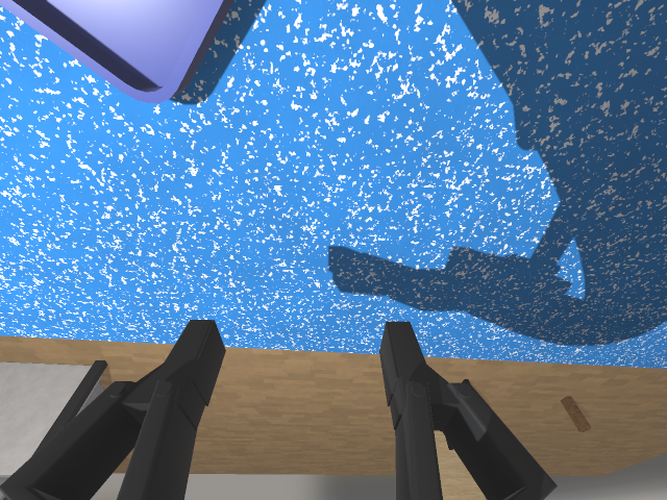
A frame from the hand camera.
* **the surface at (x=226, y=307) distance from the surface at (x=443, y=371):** 204 cm
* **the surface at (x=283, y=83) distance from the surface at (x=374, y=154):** 6 cm
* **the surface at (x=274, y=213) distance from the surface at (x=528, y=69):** 15 cm
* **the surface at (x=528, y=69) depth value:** 14 cm
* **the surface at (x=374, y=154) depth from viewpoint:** 16 cm
